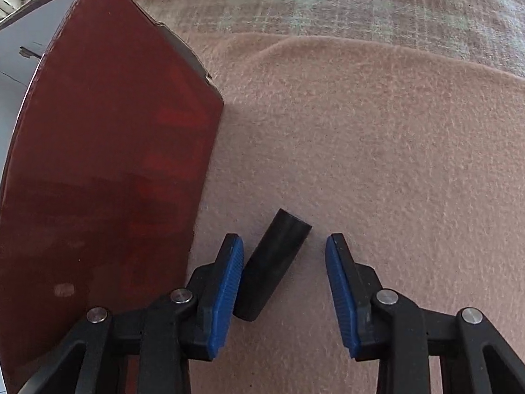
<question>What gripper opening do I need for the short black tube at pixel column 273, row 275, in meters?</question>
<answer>I'd estimate 0.017m.</answer>
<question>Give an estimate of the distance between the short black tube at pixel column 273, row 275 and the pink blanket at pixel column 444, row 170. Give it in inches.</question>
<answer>3.7in</answer>
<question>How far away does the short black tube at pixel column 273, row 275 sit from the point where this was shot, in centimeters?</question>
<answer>Roughly 11.7cm from the viewpoint.</answer>
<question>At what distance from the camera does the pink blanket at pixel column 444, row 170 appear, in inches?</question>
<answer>4.9in from the camera.</answer>
